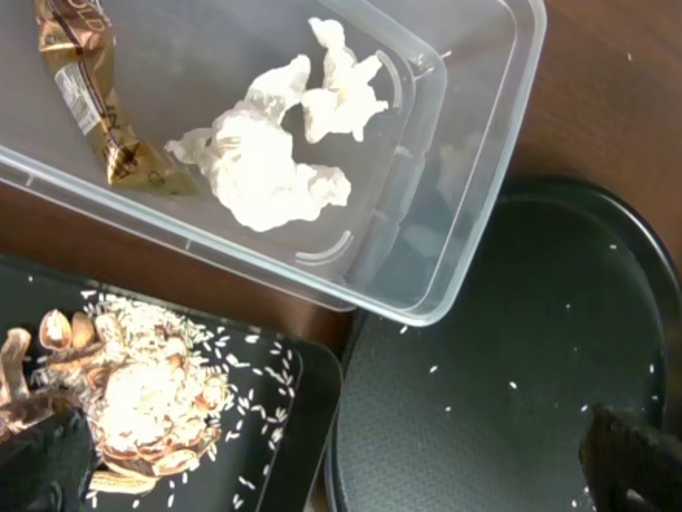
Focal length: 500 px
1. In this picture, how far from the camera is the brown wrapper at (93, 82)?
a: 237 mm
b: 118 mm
a
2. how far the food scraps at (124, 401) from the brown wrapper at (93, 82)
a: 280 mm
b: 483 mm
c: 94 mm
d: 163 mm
d
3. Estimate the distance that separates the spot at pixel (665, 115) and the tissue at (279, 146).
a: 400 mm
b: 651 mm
a
